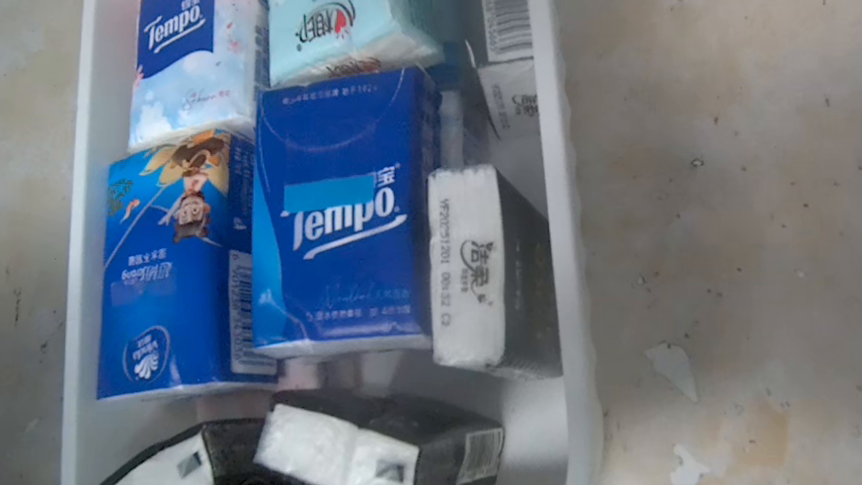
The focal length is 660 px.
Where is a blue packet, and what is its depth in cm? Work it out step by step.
Pixel: (176, 276)
Edge pixels: (161, 145), (188, 395)
Apparent span = sqrt((188 - 161)^2 + (395 - 145)^2) = 251 px
Physical span ≈ 7.3 cm
Depth = focal length * physical span / apparent span = 660 * 7.3 / 251 = 19.2 cm
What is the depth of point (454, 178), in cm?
17.1
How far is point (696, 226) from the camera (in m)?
0.213
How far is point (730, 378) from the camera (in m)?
0.202
